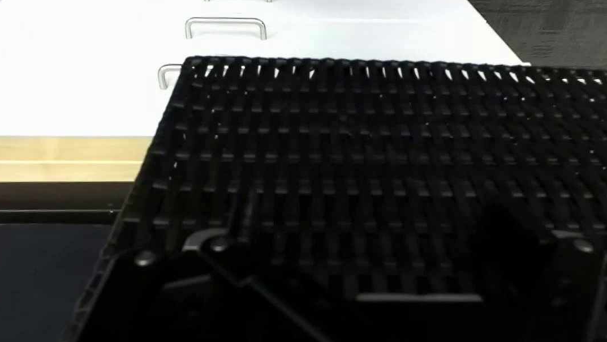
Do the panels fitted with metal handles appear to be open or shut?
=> The panels appear to be shut.
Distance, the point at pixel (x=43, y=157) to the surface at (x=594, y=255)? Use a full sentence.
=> The actual distance between the point at pixel (x=43, y=157) and the surface at (x=594, y=255) is close to 41.7 centimetres.
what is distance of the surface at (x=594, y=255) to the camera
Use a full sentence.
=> Relative to the camera, the surface at (x=594, y=255) sits at a depth of 11.5 centimetres.
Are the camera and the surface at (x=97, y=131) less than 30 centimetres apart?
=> nope
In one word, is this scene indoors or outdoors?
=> Indoors
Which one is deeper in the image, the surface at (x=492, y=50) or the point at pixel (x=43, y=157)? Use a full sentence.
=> In this photo, of the point at pixel (x=43, y=157) and the surface at (x=492, y=50), the more distant one is the surface at (x=492, y=50).
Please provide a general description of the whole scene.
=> A black woven object fills much of the view, with dark gripper parts in front of it. Behind it are white panels with curved metal handles, a light wood-coloured strip on the left and a grey area in the upper right corner.
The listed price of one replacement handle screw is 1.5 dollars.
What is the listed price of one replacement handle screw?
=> The listed price is 1.5 dollars.
